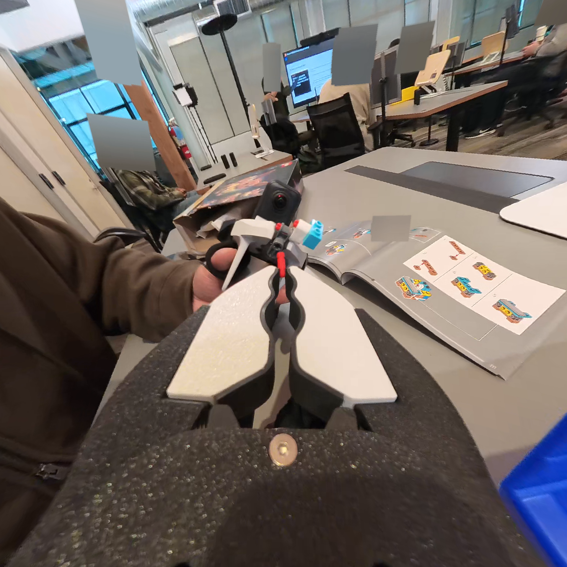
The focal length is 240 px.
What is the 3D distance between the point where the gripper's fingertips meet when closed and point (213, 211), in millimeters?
533

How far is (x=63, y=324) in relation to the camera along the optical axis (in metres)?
0.274

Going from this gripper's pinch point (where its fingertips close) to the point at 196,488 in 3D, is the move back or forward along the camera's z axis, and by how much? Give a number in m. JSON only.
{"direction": "back", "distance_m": 0.100}

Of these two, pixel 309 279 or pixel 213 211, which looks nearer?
pixel 309 279

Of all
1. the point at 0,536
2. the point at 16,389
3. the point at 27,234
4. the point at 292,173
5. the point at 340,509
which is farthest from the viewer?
the point at 292,173

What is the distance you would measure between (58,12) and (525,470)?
4.904m

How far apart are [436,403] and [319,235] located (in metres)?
0.103

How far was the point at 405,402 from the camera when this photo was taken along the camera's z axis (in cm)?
6.4

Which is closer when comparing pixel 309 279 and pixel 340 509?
pixel 340 509

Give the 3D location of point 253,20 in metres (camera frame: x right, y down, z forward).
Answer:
(-0.621, -5.445, 4.931)

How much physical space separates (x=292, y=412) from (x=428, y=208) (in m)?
0.385

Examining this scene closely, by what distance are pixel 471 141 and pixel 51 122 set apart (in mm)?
5287

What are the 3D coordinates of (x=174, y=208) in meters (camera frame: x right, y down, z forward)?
(-0.899, -0.621, 1.959)

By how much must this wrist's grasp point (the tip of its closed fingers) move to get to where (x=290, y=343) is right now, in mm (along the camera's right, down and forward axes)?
(8, 73, 116)

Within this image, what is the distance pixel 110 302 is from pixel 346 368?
364mm

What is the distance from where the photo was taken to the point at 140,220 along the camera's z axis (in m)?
1.897

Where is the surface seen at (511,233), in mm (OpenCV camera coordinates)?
(282, -62, 294)

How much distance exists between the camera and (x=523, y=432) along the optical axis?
0.150 metres

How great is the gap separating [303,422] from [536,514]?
130 mm

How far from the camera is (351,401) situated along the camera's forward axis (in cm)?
6.4

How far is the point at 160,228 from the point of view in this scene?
198.2 centimetres

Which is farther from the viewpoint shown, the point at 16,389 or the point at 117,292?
the point at 117,292

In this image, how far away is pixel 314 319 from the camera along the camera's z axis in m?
0.090

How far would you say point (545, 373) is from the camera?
0.171 meters

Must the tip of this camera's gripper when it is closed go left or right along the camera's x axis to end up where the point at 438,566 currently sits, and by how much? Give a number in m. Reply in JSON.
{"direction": "right", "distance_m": 0.025}

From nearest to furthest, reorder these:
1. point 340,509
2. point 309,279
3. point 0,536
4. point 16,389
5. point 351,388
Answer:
point 340,509
point 351,388
point 309,279
point 0,536
point 16,389

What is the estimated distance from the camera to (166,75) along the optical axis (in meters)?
4.721
